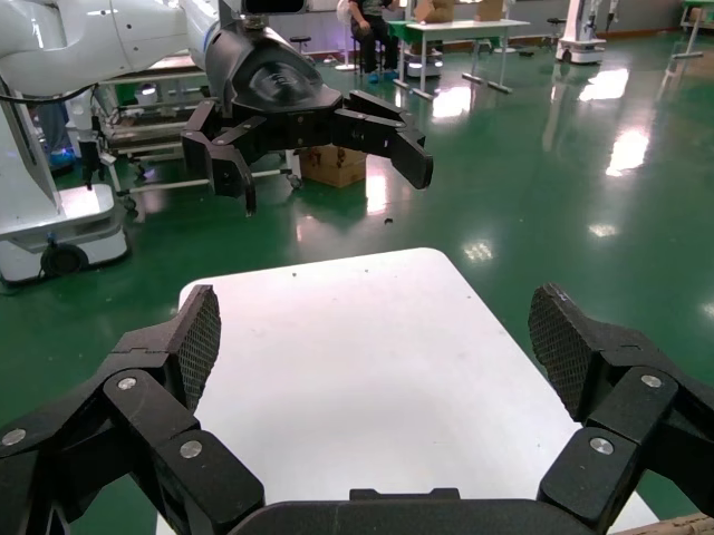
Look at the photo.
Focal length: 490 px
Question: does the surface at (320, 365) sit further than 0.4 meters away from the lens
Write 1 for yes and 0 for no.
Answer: 1

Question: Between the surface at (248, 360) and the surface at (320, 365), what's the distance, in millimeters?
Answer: 119 millimeters.

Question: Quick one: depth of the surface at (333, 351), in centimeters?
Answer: 80.8 centimeters.

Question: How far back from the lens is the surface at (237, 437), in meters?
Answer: 0.653 meters.

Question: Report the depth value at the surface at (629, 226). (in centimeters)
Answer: 256.7 centimeters.

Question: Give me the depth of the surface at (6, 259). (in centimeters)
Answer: 207.6 centimeters.

